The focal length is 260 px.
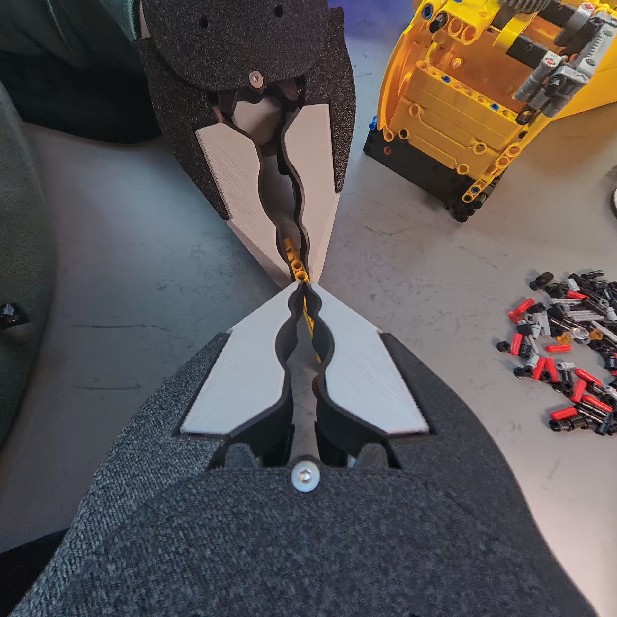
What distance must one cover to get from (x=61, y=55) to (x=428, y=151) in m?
0.273

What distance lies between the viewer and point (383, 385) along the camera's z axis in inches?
2.98

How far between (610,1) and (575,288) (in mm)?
381

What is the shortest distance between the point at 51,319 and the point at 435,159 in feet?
0.901

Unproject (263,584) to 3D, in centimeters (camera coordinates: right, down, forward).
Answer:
(-0.7, 4.2, 3.9)

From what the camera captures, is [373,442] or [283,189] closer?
[373,442]

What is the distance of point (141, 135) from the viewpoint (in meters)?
0.204

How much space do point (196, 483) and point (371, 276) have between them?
165mm

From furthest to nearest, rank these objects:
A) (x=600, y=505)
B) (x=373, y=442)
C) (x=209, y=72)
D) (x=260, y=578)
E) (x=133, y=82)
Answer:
(x=133, y=82), (x=600, y=505), (x=209, y=72), (x=373, y=442), (x=260, y=578)

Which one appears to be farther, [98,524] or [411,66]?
[411,66]

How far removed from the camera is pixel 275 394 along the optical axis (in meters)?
0.072

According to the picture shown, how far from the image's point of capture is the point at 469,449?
6.0 centimetres

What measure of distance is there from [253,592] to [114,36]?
0.282 metres

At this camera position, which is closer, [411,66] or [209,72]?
[209,72]

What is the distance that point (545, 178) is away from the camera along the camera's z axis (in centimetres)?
23.2

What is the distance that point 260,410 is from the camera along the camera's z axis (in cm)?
6.8

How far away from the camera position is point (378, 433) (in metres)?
0.063

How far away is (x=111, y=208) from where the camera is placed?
0.187 metres

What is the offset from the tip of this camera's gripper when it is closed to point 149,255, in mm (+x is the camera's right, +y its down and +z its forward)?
(-110, -22, 26)

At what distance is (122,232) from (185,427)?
17.6 centimetres

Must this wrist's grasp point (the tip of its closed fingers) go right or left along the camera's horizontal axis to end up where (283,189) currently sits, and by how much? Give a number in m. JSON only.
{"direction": "left", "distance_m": 0.020}

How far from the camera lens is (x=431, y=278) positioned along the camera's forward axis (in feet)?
0.631

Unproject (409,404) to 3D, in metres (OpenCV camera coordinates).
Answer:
(0.027, 0.026, 0.070)

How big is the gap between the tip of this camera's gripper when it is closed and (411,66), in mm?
151

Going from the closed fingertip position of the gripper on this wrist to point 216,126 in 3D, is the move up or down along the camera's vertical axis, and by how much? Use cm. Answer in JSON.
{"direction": "up", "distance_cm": 6.9}

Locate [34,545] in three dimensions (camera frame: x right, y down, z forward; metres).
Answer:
(-0.129, 0.112, 0.122)

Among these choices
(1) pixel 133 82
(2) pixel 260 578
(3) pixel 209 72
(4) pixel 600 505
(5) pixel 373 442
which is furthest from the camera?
(1) pixel 133 82
